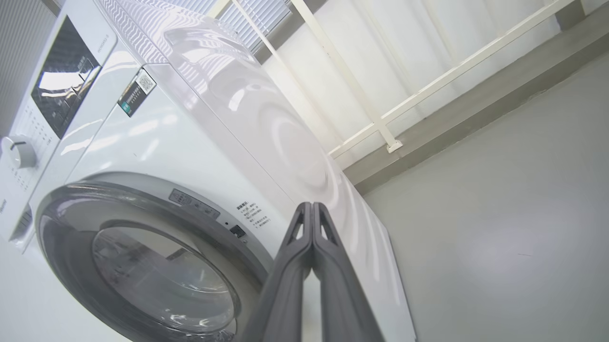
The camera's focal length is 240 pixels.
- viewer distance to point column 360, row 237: 55.2 centimetres.
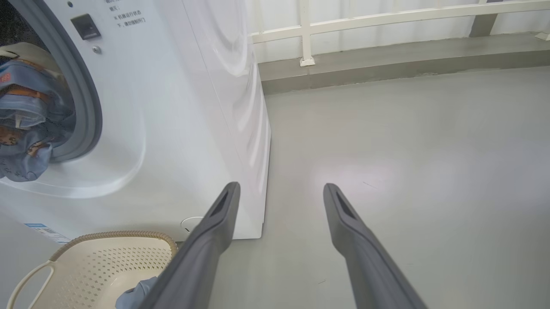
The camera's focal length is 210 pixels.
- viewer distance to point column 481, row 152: 55.8 centimetres.
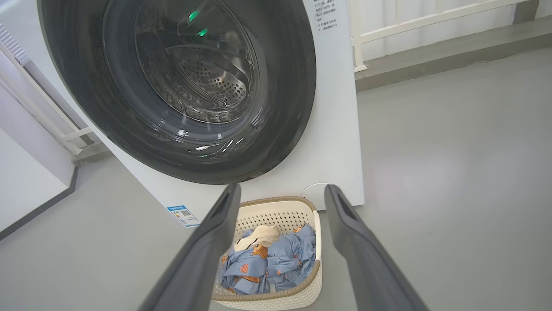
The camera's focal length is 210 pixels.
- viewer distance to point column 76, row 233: 92.1 centimetres.
